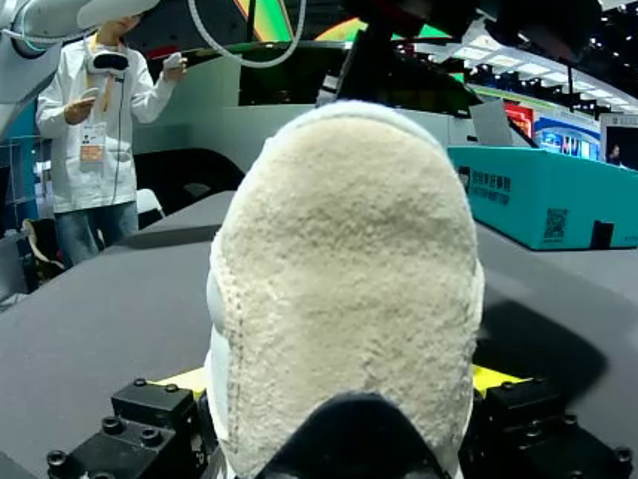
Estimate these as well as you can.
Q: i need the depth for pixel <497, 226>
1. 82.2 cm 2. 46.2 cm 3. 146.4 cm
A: 2
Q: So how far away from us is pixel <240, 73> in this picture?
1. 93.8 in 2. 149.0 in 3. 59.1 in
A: 1
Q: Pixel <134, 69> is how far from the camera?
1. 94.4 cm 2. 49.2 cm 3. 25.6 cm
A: 1
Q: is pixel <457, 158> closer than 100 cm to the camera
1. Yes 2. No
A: 1
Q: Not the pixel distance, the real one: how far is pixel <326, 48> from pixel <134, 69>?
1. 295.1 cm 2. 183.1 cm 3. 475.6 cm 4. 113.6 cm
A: 2
